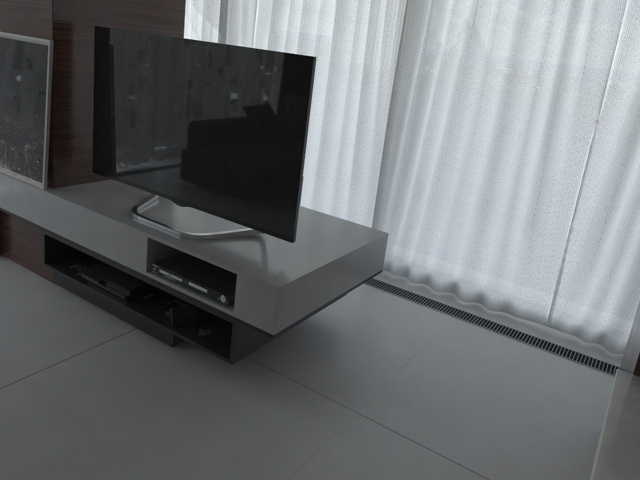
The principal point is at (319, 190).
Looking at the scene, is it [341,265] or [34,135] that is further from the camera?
[34,135]

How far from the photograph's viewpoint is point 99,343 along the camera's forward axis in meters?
2.35

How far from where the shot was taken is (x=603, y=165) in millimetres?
2721

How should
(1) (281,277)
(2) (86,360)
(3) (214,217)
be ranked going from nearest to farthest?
(1) (281,277) → (2) (86,360) → (3) (214,217)

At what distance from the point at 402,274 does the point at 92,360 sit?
1863mm

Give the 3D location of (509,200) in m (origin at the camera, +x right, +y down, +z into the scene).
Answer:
(1.02, 0.05, 2.96)

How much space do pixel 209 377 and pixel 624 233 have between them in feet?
6.73

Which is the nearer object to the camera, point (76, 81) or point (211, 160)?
point (211, 160)

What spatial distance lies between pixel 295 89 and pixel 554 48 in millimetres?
1501

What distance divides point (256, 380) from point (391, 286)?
126 cm

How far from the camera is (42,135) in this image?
2617 millimetres

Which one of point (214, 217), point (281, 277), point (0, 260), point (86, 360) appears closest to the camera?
point (281, 277)

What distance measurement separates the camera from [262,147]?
213 centimetres

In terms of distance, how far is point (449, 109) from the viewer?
3.09 m

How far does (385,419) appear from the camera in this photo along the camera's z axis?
82.4 inches

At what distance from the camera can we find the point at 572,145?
2.75m

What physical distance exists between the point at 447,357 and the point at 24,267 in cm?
223

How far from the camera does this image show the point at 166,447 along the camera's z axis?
182 cm

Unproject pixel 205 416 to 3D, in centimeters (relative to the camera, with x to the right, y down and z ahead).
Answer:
(-41, 81, 199)

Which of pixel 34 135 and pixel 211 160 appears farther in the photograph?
pixel 34 135

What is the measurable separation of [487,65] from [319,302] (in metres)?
1.58

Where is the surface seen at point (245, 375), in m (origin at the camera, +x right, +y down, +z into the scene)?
(-0.31, 0.75, 2.26)

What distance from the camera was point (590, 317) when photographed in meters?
2.83
